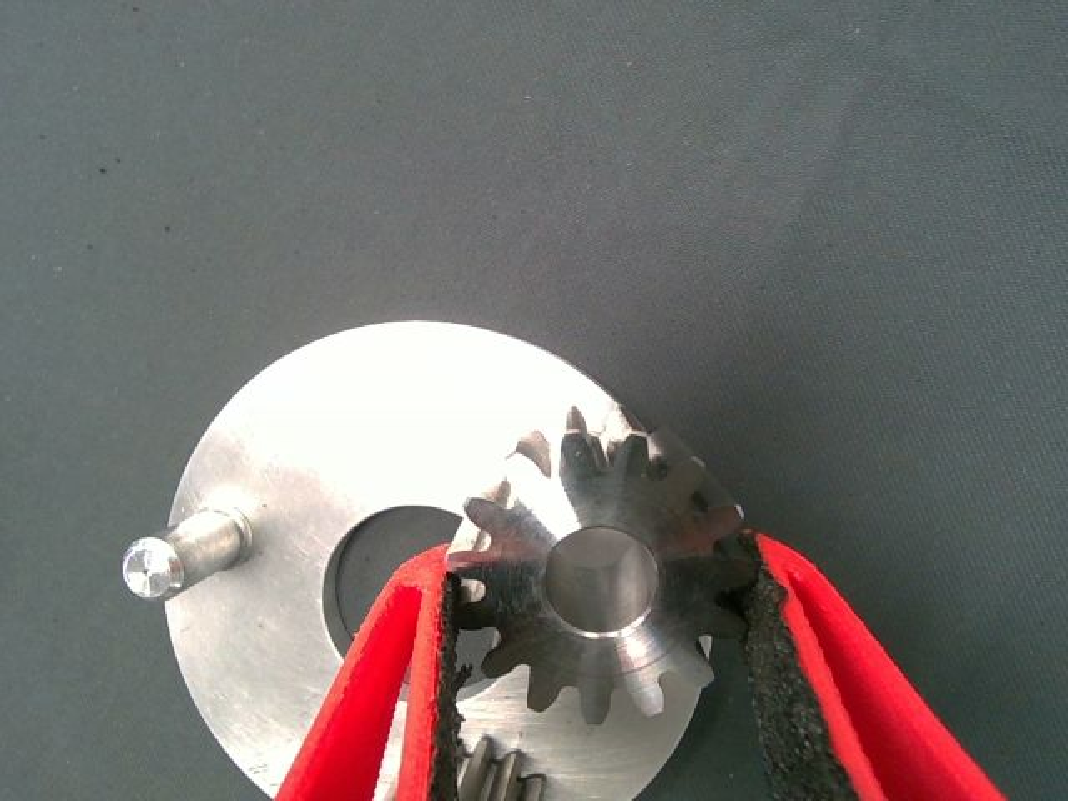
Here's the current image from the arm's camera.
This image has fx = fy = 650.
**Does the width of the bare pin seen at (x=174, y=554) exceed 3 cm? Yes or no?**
No.

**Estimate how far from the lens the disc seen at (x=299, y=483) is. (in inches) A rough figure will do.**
About 6 in.

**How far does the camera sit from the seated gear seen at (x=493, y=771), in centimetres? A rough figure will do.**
About 15 cm.

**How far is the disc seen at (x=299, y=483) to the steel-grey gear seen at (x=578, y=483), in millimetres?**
About 95 mm.

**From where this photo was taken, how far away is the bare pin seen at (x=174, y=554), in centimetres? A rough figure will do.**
About 14 cm.

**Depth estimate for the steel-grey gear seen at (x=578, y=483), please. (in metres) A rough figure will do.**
About 0.08 m.

